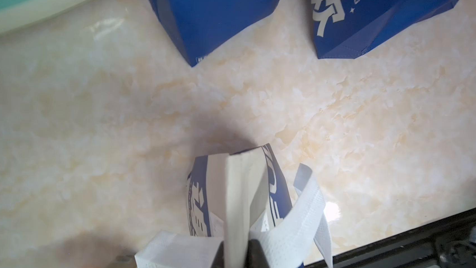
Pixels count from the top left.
> Ignoring left-right and up-down, how far ahead of the fingers along the tool axis is the bag seen at [359, 13]?
(1) 24.7 cm
(2) 13.7 cm
(1) 24.7 cm
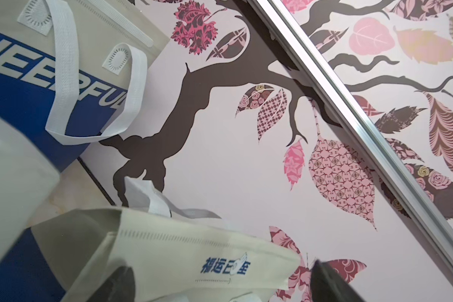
> Ignoring left-right and up-down, how far ahead of the fingers along the tool axis is the white handle strap seen at [64, 25]?
(1) 9.0 cm
(2) 18.5 cm
(3) 38.1 cm
(2) 18.5 cm
